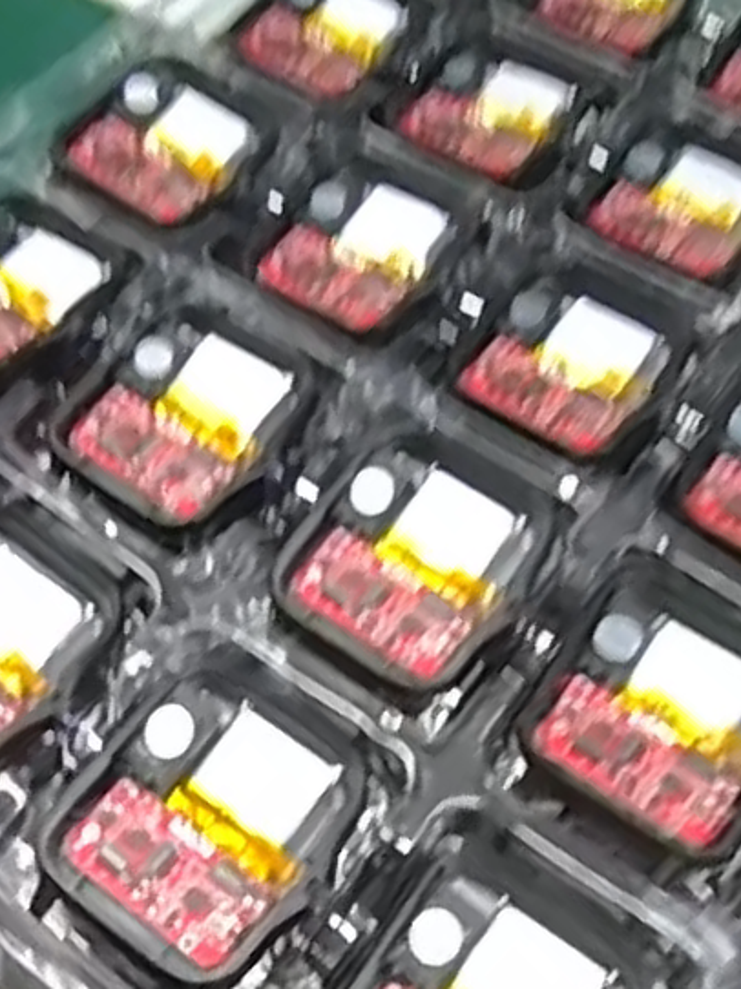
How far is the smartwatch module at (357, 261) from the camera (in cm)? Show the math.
Edges: (295, 216), (426, 293)
Actual size ≈ 3.1 cm
Size in the image = √((426 - 295)² + (293 - 216)²) = 152 px
Focal length ≈ 1160 px
Depth = focal length × actual size / size in the image = 1160 × 3.1 / 152 = 23.7 cm
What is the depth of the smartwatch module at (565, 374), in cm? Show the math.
Edges: (496, 317), (657, 406)
Actual size ≈ 3.5 cm
Size in the image = √((657 - 496)² + (406 - 317)²) = 184 px
Depth = focal length × actual size / size in the image = 1160 × 3.5 / 184 = 22.1 cm
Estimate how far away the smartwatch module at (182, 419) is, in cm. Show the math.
Edges: (242, 328), (119, 503)
Actual size ≈ 3.9 cm
Size in the image = √((242 - 119)² + (503 - 328)²) = 214 px
Depth = focal length × actual size / size in the image = 1160 × 3.9 / 214 = 21.1 cm
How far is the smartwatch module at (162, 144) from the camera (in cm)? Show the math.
Edges: (230, 97), (124, 207)
Actual size ≈ 3.3 cm
Size in the image = √((230 - 124)² + (207 - 97)²) = 153 px
Depth = focal length × actual size / size in the image = 1160 × 3.3 / 153 = 25.0 cm
